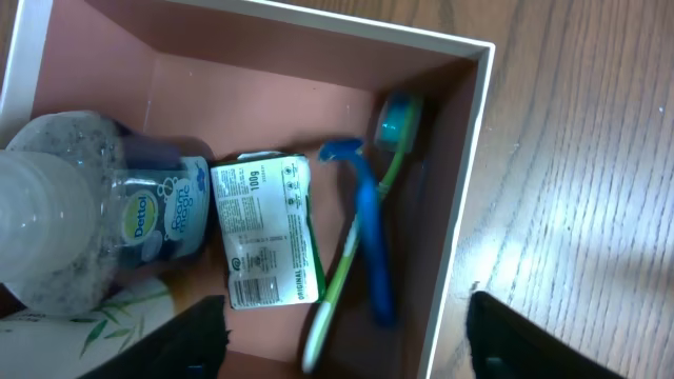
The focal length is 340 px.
Input: I need to center on the container seen at 254,75. Shift left or right?
Output: left
Input: How far must the jaws travel forward to reach the level of the container seen at 254,75? A rough figure will do.
Output: 17 cm
